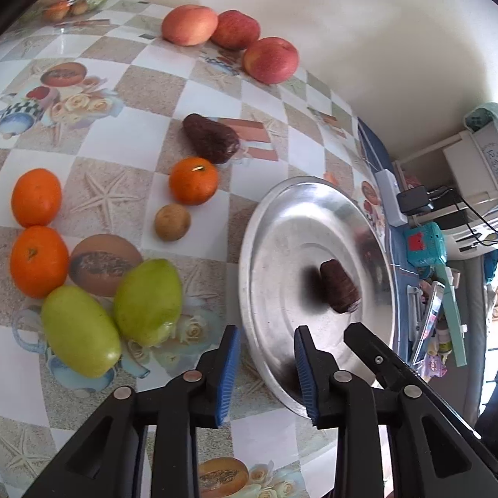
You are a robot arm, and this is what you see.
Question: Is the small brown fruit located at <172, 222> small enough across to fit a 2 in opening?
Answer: Yes.

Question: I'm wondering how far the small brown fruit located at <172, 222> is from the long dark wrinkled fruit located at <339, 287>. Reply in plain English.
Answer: That's roughly 6.2 in.

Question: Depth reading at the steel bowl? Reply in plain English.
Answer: The depth is 5.9 in.

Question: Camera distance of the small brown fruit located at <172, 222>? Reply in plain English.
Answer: It's roughly 5.3 in from the lens.

